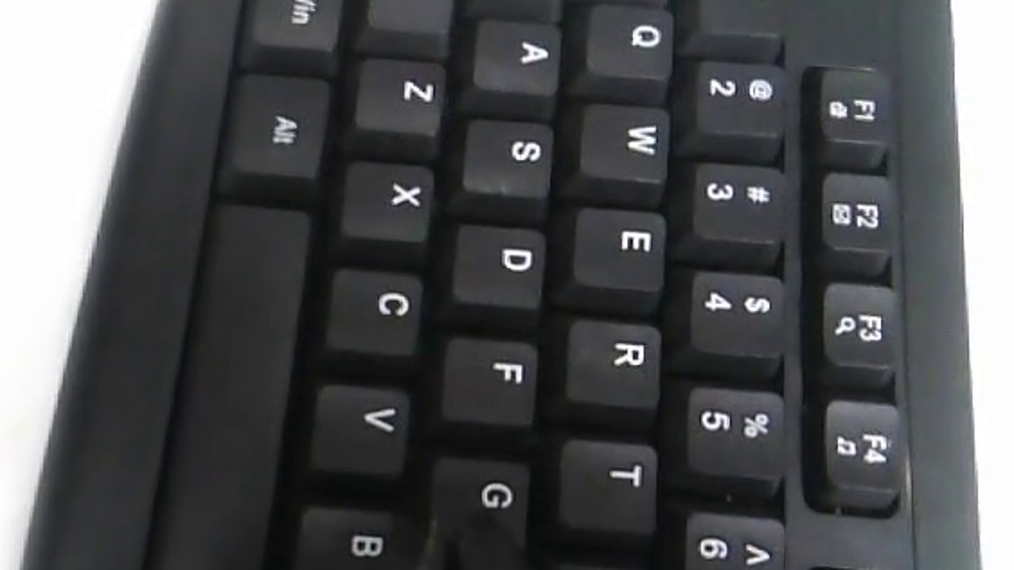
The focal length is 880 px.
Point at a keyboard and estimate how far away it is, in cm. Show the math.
Location: (579, 259)
Opposite edges: (60, 411), (969, 411)
Span in pixels = 969 - 60 = 909 px
True span ~ 14.4 cm
Depth = focal length * true span / span in pixels = 880 * 14.4 / 909 = 13.9 cm
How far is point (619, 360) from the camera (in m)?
0.139
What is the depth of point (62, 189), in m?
0.165
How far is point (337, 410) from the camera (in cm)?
13.6
